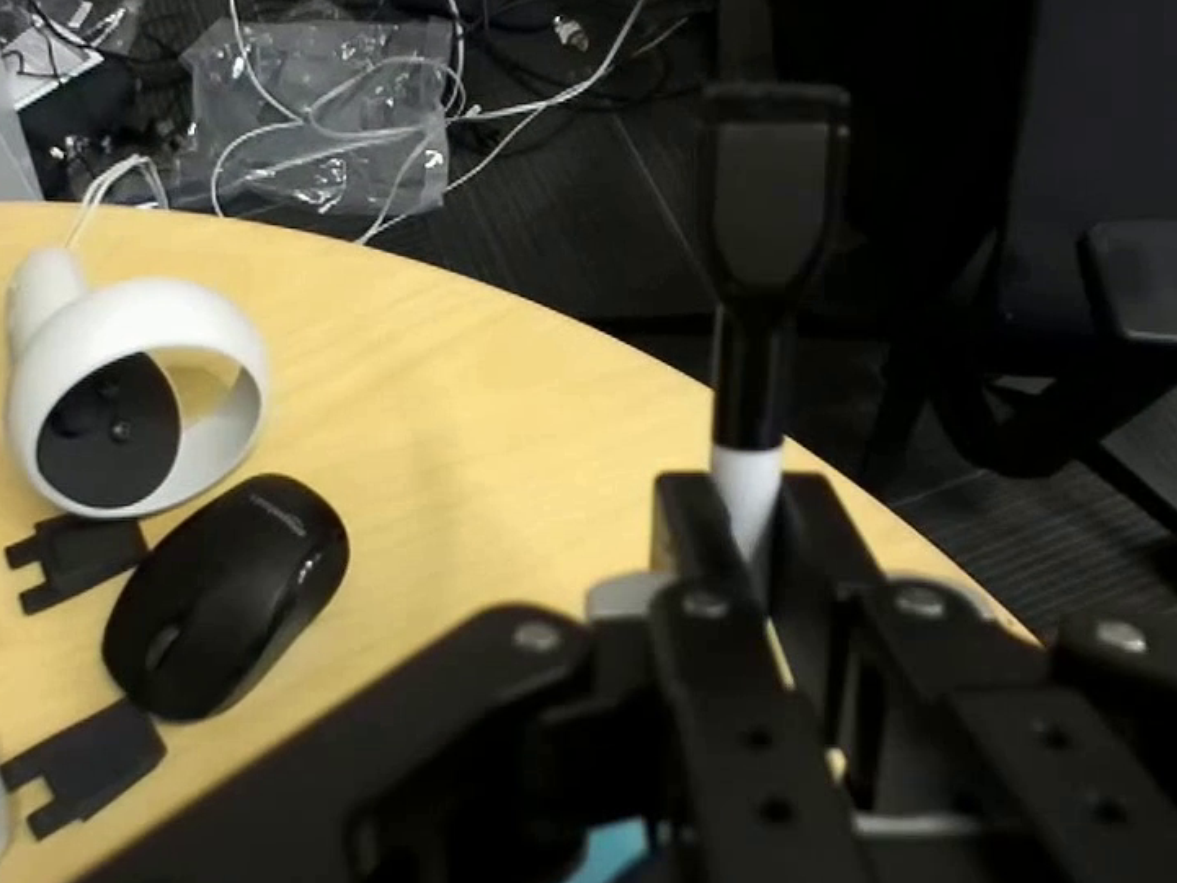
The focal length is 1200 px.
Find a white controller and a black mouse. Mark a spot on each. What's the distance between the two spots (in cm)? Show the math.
White controller: at (136, 400), depth ≈ 45.5 cm
Black mouse: at (224, 598), depth ≈ 41.2 cm
Difference across the image ≈ 8.2 cm
Depth difference = 45.5 - 41.2 = 4.3 cm
Total distance = sqrt(difference across the image^2 + depth difference^2) = sqrt(8.2^2 + 4.3^2) = 9.3 cm
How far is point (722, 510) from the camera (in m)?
0.156
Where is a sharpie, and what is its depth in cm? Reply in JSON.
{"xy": [753, 376], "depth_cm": 16.3}
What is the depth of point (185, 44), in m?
1.567
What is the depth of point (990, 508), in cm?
124.4
